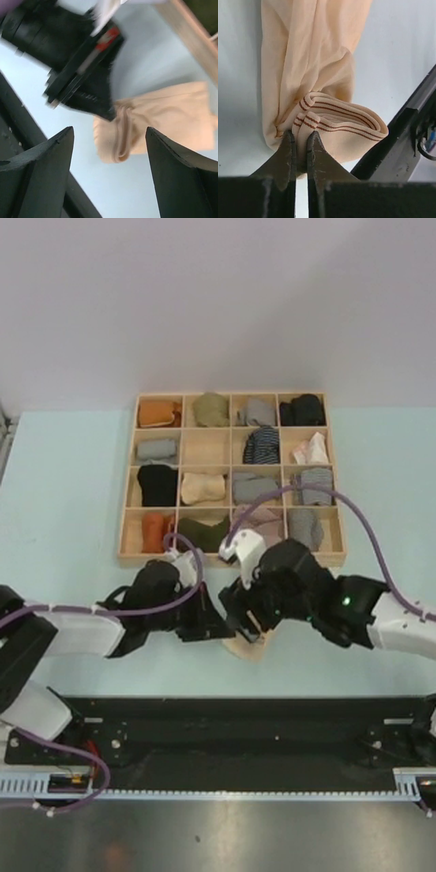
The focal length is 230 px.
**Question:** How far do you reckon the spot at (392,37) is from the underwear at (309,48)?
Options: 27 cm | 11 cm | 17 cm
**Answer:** 17 cm

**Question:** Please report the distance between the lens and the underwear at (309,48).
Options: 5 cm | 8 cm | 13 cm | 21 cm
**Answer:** 13 cm

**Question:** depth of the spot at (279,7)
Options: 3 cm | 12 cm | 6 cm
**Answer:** 12 cm

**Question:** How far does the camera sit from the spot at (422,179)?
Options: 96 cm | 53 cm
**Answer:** 53 cm

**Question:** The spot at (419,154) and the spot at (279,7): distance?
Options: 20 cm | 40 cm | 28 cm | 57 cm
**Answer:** 40 cm

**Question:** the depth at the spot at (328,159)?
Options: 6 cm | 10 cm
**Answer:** 10 cm

